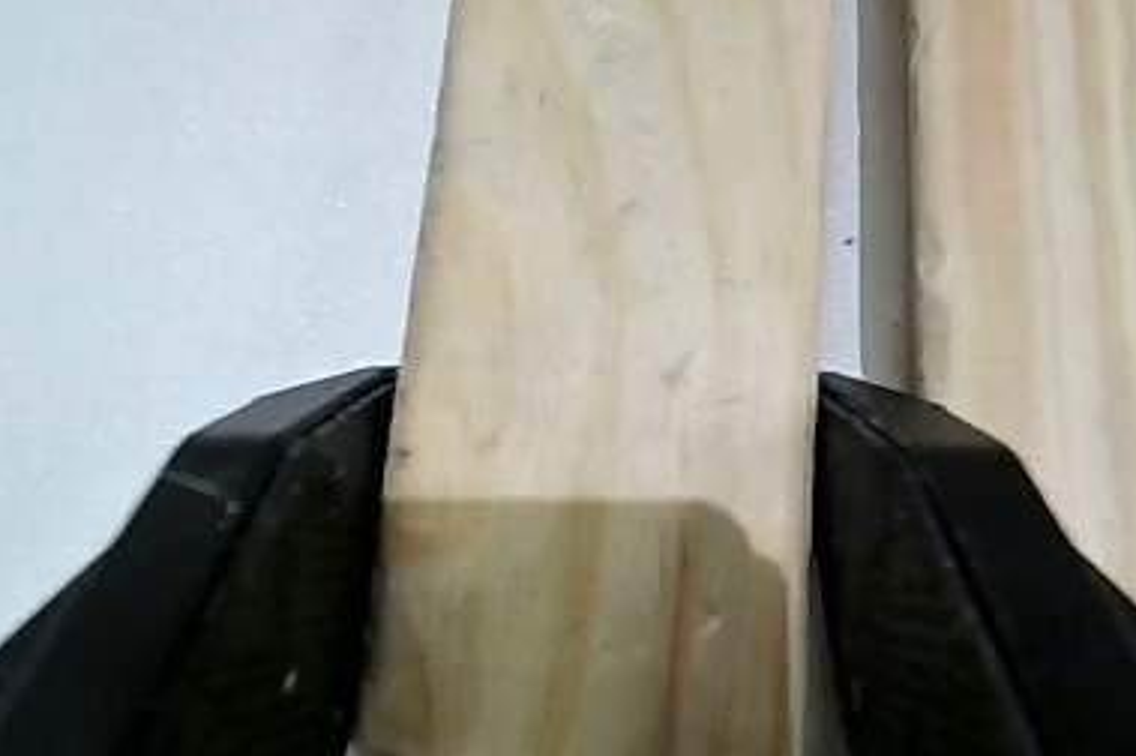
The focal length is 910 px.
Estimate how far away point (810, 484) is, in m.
0.084
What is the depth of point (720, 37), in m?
0.095
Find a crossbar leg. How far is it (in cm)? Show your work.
Location: (615, 250)
Endpoints: (430, 183), (822, 214)
Apparent size = √((822 - 430)² + (214 - 183)²) = 393 px
True size ≈ 4.0 cm
Distance = focal length × true size / apparent size = 910 × 4.0 / 393 = 9.3 cm
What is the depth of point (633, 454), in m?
0.083
